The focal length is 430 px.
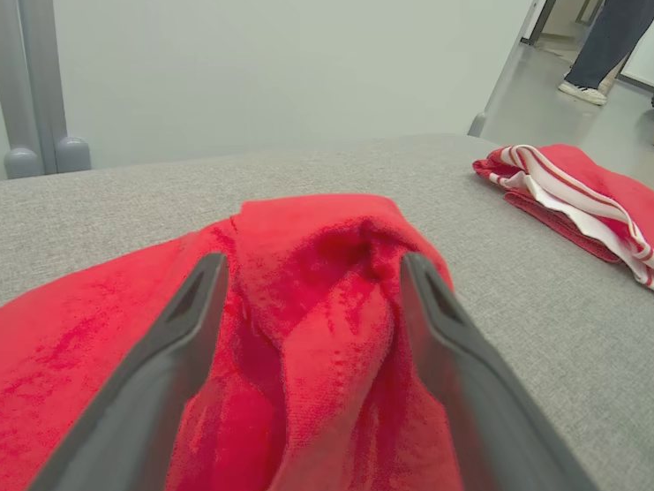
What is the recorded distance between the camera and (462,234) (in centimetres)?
34.1

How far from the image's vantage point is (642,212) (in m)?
0.38

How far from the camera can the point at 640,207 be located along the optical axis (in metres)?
0.38

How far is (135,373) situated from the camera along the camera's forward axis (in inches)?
2.76

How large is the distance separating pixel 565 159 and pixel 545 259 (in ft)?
0.38

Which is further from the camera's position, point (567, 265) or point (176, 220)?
point (567, 265)

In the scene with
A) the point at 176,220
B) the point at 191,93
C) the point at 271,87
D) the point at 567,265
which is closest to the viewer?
the point at 176,220

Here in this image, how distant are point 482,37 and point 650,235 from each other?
2.648 ft

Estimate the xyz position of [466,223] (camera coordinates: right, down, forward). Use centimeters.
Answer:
(11.2, -1.8, 35.8)

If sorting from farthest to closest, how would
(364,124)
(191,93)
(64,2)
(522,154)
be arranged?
(364,124), (191,93), (64,2), (522,154)

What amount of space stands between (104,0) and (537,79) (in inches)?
173.02

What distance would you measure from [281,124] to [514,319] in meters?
0.62

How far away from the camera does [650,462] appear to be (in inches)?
8.53

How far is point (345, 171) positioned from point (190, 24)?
370 millimetres

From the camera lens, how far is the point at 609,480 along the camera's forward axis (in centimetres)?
20.2

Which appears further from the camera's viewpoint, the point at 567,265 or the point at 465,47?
the point at 465,47

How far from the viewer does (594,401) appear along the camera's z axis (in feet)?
0.78

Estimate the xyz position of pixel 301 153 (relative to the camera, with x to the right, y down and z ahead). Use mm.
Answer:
(-25, -90, 420)

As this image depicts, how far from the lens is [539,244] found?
0.36m

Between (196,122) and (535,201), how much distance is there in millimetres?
512

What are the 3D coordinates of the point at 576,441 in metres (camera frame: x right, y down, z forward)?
(0.120, 0.094, 0.213)

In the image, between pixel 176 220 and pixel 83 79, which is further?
pixel 83 79

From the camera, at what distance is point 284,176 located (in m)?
0.36
